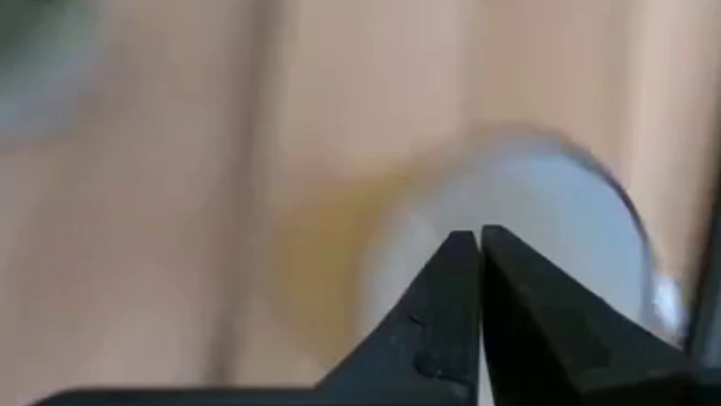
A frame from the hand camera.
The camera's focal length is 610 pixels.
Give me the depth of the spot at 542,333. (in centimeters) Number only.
6.8

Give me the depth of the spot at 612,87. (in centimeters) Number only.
32.3

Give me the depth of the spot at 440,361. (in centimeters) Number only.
6.4

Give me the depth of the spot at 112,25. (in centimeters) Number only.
27.2

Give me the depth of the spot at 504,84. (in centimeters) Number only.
29.6

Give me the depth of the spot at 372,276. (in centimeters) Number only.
26.9

